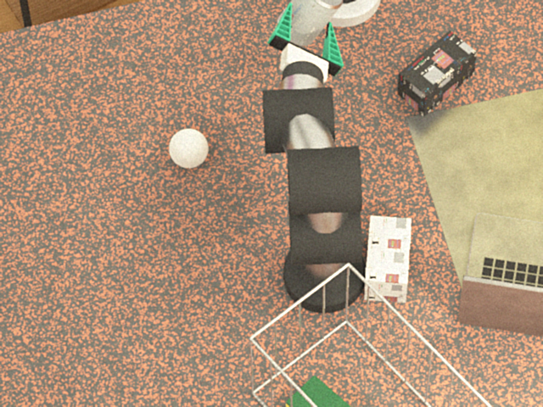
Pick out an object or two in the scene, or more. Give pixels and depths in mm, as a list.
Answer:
- ball [188,148]: 3926 mm

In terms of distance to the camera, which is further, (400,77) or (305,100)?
(400,77)

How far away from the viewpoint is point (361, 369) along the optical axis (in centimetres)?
377.7

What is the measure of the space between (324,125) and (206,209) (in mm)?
333

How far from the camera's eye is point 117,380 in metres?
3.773

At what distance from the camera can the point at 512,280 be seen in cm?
384.3

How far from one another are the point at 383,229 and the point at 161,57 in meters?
0.564

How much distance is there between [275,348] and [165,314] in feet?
0.803

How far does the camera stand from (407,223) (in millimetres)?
3836

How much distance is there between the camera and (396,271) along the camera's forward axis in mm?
3789

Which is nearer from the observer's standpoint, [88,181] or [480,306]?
[480,306]

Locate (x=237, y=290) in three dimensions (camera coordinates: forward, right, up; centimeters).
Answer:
(385.6, -5.8, -14.8)

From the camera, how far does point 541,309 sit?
368.3 centimetres

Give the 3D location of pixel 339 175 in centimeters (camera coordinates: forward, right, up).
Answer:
(360.0, 10.9, 4.4)

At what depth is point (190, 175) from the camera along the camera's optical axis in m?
3.973

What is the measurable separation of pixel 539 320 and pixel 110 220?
0.763m

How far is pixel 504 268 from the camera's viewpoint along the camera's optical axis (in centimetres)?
385.5
